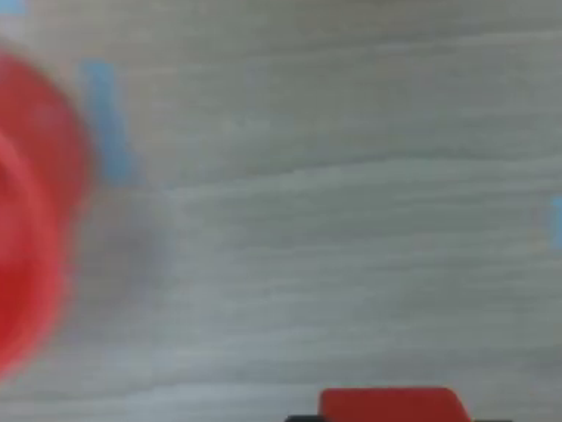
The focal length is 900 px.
Say whether the spot at 279,337 is located less than 44 centimetres from the camera that shot this.
Options: Yes | No

Yes

Which of the two, the spot at 47,320 or the spot at 149,320, is further from the camera?
Options: the spot at 149,320 | the spot at 47,320

the spot at 149,320

From where this photo was taken, how far away is the spot at 373,120?
Options: 92.8 centimetres | 29.6 centimetres | 164.4 centimetres | 52.4 centimetres

29.6 centimetres

What is the depth value of the spot at 19,130?
Options: 23.8 centimetres | 37.0 centimetres | 15.3 centimetres

23.8 centimetres

What's the distance from my viewpoint to the spot at 121,211?
Options: 31.2 centimetres | 18.3 centimetres

31.2 centimetres

need distance the spot at 279,337 to the spot at 121,211
Options: 14.2 centimetres | 27.2 centimetres | 7.4 centimetres

7.4 centimetres

Does the spot at 365,8 sit beyond the 60 centimetres mark from the camera?
Options: No | Yes

No

